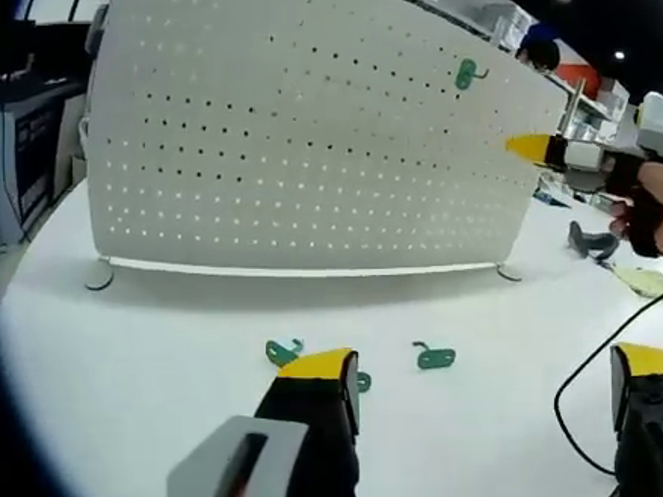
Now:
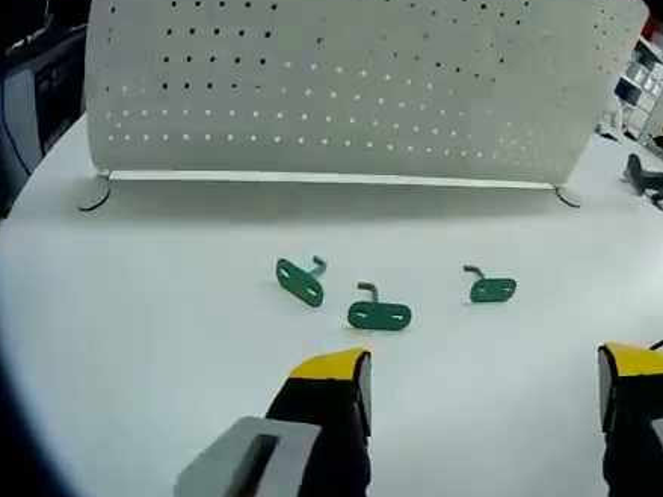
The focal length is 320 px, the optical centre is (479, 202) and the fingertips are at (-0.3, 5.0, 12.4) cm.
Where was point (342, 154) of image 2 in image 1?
[309, 252]
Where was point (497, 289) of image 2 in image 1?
[440, 357]
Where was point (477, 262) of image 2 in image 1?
[423, 337]
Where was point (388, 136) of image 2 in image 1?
[347, 235]
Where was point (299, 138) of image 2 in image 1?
[274, 239]
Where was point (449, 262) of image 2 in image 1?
[401, 339]
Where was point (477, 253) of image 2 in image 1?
[424, 329]
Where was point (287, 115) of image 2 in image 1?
[263, 221]
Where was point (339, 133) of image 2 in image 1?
[306, 234]
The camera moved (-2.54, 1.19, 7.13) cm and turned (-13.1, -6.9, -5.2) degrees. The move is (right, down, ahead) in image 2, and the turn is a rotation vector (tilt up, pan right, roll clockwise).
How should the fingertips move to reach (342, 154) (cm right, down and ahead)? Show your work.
Same point in image 1: (309, 252)
Lens distortion: too large to triangulate
Depth by eye ≈ 32.1 cm
Right of the camera ≈ -14.8 cm
Down from the camera ≈ -5.1 cm
Offset = (right, down, depth) - fingertips = (-14.8, -5.1, 32.1) - (-0.3, 5.0, 12.4) = (-14.5, -10.1, 19.7) cm
Would closing now pinch that exact spot? no
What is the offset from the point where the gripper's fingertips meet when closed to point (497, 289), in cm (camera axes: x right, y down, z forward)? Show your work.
Same point in image 1: (440, 357)
Lens distortion: too large to triangulate
Depth by eye ≈ 26.9 cm
Right of the camera ≈ 1.6 cm
Down from the camera ≈ 7.5 cm
Offset = (right, down, depth) - fingertips = (1.6, 7.5, 26.9) - (-0.3, 5.0, 12.4) = (1.9, 2.5, 14.5) cm
Would closing now pinch that exact spot? no
